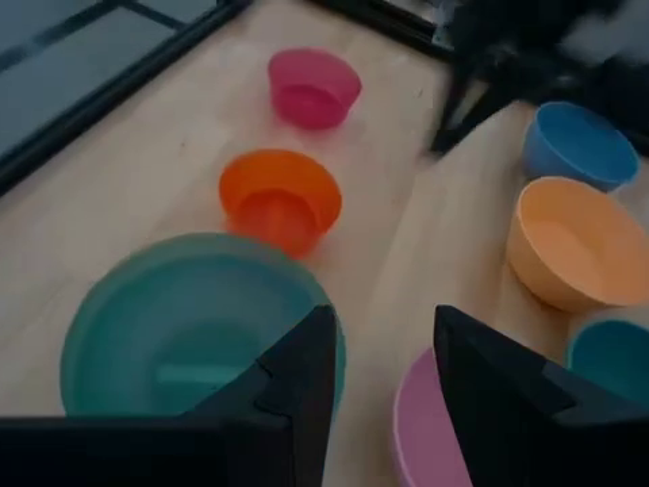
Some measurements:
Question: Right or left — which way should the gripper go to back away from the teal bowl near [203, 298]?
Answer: right

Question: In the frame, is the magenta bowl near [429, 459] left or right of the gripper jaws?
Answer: right

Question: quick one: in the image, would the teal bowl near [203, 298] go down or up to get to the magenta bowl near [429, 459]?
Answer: down

